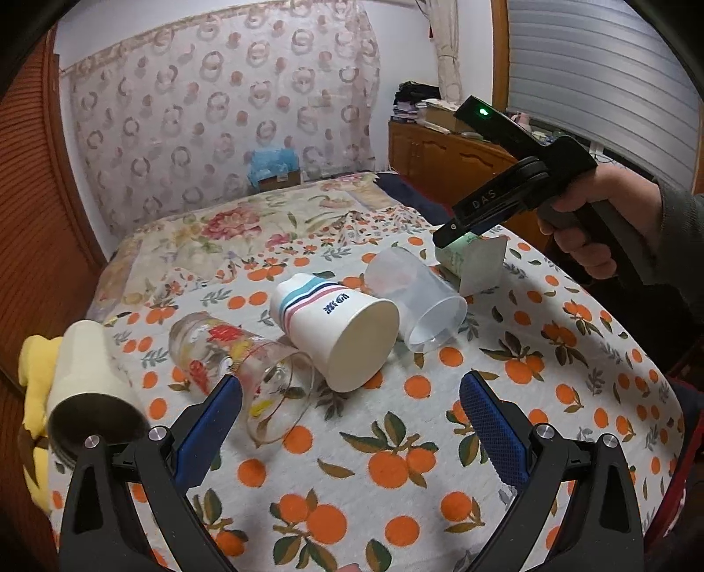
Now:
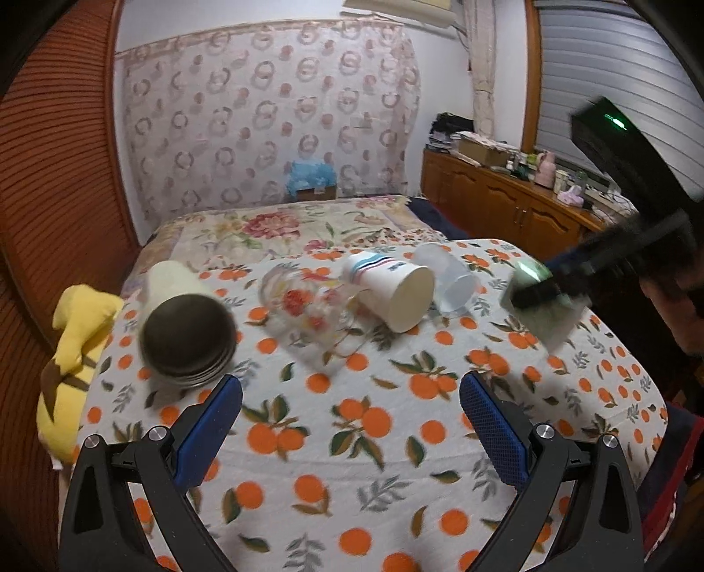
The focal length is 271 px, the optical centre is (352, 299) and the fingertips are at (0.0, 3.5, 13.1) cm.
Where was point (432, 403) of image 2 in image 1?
[400, 493]
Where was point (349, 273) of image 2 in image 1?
[278, 312]
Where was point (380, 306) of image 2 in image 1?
[318, 362]
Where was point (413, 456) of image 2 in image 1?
[376, 564]
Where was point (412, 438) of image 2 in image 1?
[375, 541]
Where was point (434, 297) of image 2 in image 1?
[400, 329]
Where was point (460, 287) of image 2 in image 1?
[436, 310]
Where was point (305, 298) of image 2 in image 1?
[208, 373]
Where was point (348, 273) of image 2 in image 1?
[277, 312]
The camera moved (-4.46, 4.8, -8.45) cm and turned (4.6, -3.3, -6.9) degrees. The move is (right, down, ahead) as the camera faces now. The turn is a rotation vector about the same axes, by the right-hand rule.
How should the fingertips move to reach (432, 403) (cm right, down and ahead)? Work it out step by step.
In image 1: (400, 493)
Lens distortion: too large to triangulate
Depth by eye ≈ 20.9 cm
Right of the camera ≈ 6.7 cm
Down from the camera ≈ 8.8 cm
From the fingertips = (right, down, depth) - fingertips = (6.7, 8.8, 20.9) - (0.0, 3.5, 13.1) = (6.7, 5.3, 7.8) cm
Between the fingers? no
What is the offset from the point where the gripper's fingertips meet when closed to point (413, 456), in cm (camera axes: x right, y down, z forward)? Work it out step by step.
In image 1: (376, 564)
Lens distortion: too large to triangulate
Depth by eye ≈ 17.2 cm
Right of the camera ≈ 4.5 cm
Down from the camera ≈ 11.6 cm
From the fingertips = (right, down, depth) - fingertips = (4.5, 11.6, 17.2) - (0.0, 3.5, 13.1) = (4.5, 8.1, 4.1) cm
Between the fingers? no
